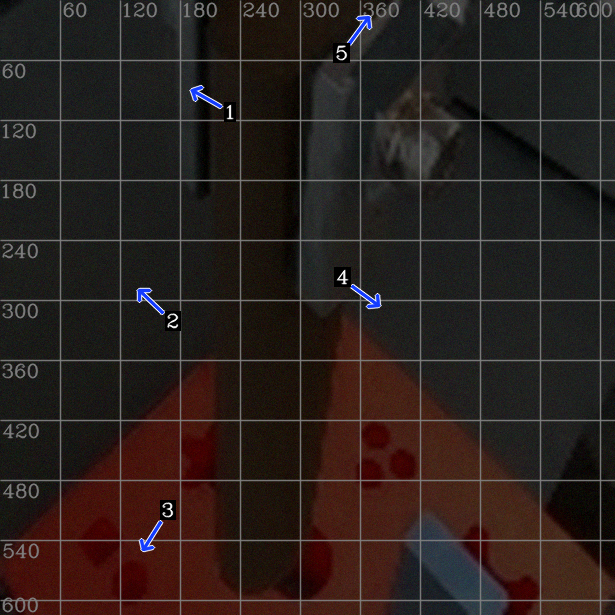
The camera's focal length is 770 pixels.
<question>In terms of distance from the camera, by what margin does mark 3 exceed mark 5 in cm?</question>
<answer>My estimate is 26.7 cm.</answer>
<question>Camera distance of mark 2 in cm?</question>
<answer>Maybe 47.9 cm.</answer>
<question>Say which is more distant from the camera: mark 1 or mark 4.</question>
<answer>It's mark 4.</answer>
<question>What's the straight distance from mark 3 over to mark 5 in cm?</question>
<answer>That's roughly 31.2 cm.</answer>
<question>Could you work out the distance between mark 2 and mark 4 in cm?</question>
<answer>About 17.5 cm apart.</answer>
